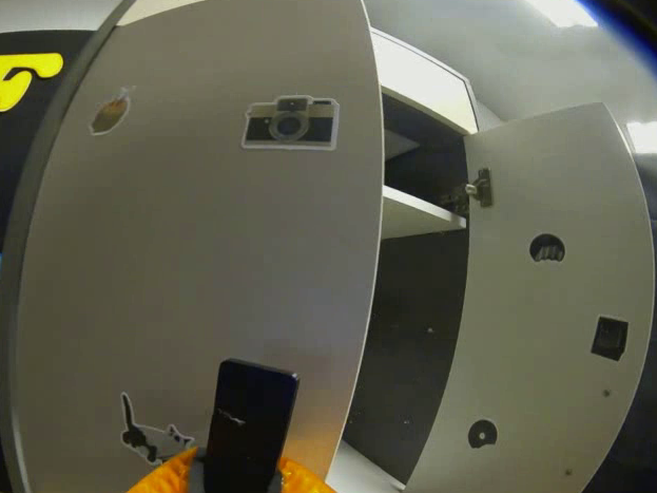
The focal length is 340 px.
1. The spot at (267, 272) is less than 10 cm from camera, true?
no
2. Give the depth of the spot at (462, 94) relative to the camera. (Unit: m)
The spot at (462, 94) sits about 0.400 m away.
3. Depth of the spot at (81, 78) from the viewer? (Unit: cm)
I'd say 18.1 cm.
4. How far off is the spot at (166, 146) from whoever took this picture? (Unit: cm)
Somewhere near 16.1 cm.
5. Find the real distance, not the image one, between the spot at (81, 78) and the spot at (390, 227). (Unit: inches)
approx 17.9 in
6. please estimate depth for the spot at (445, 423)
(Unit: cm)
Maybe 36.4 cm.
